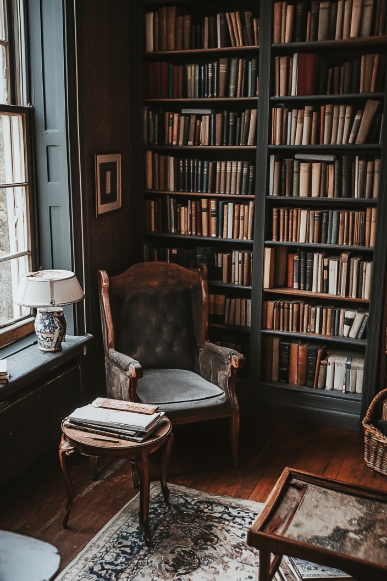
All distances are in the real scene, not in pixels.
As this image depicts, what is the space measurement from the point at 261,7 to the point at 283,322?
1.98 meters

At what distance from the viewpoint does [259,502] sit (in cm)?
297

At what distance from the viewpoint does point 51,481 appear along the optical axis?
10.3ft

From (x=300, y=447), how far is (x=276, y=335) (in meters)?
0.79

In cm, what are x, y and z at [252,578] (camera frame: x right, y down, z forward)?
(25, 120, 244)

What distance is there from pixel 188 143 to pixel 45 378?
186 cm

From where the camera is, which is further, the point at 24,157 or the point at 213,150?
the point at 213,150

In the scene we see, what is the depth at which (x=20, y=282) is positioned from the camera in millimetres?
2988

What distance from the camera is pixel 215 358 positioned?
139 inches

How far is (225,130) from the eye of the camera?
3.84 m

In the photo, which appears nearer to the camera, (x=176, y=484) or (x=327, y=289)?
(x=176, y=484)

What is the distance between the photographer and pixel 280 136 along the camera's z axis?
3.68 metres

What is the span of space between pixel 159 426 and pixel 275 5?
2.58 m

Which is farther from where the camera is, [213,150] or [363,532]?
[213,150]

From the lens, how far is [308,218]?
3729 millimetres

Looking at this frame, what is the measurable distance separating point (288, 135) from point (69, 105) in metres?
1.37

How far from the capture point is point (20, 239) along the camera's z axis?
10.7 feet

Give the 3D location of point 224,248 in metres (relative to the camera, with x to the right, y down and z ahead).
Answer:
(0.22, -0.30, 4.19)

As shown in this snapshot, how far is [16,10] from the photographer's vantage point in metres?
3.11

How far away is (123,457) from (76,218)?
4.70 ft

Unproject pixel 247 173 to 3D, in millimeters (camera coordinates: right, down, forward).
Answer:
(352, -768, 3808)

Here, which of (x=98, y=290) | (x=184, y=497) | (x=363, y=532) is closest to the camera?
(x=363, y=532)

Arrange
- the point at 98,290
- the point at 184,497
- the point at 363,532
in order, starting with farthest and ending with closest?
1. the point at 98,290
2. the point at 184,497
3. the point at 363,532
